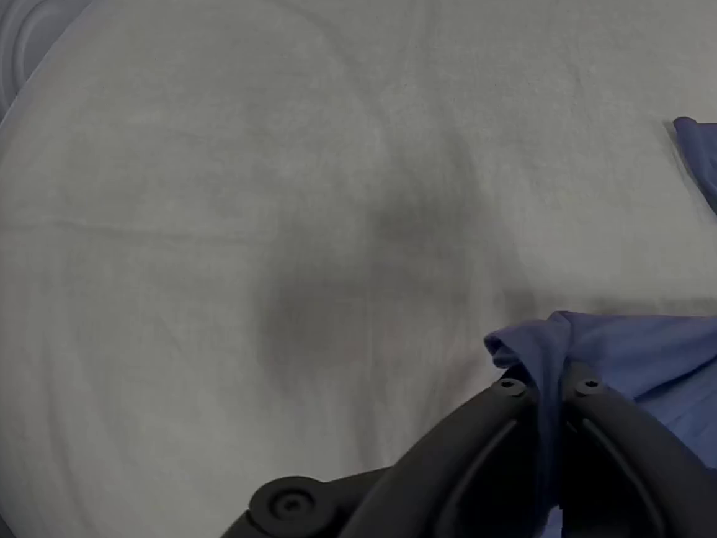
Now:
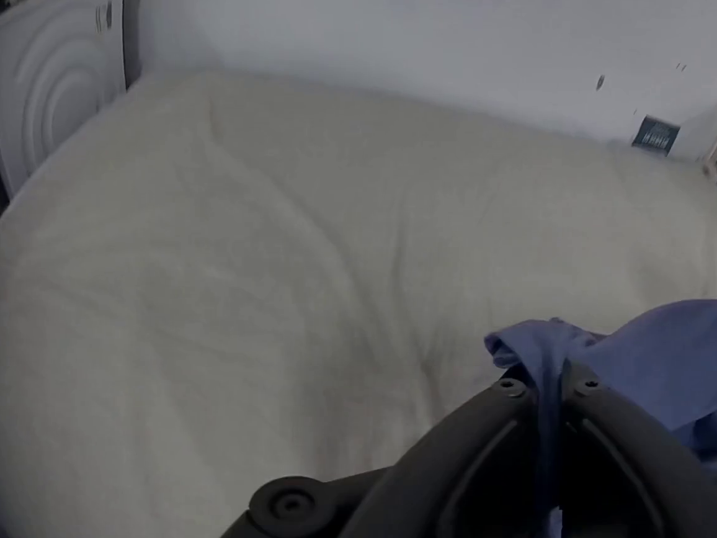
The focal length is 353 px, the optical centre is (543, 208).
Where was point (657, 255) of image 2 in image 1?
out of view
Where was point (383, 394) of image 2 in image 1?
[404, 281]
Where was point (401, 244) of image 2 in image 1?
[436, 25]
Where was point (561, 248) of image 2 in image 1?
[677, 45]
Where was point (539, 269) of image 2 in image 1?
[657, 65]
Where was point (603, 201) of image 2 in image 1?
[708, 8]
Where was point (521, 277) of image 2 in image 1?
[635, 70]
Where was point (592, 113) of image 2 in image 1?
out of view
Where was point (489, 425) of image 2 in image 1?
on the gripper
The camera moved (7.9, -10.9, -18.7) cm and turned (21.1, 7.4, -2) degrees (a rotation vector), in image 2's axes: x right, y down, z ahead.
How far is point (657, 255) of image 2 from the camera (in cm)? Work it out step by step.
In image 1: out of view, so can't triangulate
Depth ≈ 70.3 cm
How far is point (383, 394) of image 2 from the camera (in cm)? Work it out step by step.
In image 1: (404, 281)
Lens distortion: too large to triangulate
Depth ≈ 31.5 cm
